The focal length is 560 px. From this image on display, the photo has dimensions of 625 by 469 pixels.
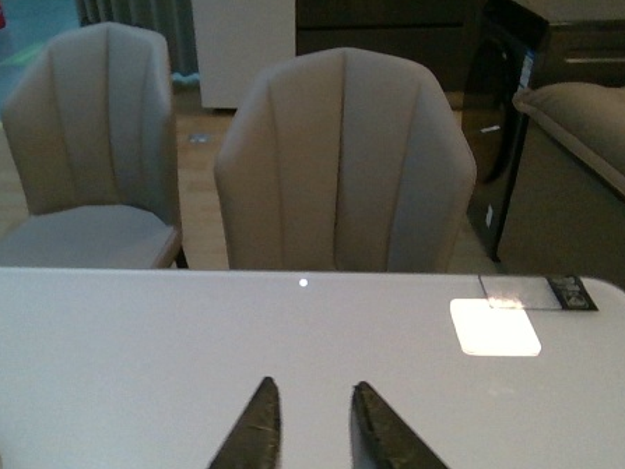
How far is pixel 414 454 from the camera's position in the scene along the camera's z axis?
7.6 centimetres

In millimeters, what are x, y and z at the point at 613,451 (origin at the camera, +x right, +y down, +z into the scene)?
(294, 214, 553)

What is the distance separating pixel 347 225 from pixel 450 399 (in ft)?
1.888

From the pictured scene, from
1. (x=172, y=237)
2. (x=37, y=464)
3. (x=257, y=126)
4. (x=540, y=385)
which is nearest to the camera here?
(x=37, y=464)

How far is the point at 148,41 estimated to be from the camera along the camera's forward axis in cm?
123.0

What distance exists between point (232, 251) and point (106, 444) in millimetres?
571

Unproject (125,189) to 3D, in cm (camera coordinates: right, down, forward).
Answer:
(-48.9, -11.8, 143.0)

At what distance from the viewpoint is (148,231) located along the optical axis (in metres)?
1.421

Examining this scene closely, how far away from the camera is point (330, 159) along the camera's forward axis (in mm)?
1076

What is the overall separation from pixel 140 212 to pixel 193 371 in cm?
97.1

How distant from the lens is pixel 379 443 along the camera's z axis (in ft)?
0.262

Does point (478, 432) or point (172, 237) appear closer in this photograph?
point (478, 432)

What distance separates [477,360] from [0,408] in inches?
21.00

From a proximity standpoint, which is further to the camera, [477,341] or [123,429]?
[477,341]

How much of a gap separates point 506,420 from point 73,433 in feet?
1.459

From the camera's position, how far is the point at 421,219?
3.517 ft

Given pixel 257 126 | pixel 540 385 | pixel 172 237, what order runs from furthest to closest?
pixel 172 237, pixel 257 126, pixel 540 385

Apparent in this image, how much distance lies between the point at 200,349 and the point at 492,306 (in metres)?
0.381

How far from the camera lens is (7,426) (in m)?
0.530

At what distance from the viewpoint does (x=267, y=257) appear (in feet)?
3.653

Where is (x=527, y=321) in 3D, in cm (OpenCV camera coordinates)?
(27.0, 11.1, 71.8)

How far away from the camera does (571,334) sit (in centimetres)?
70.1

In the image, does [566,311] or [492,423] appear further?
[566,311]
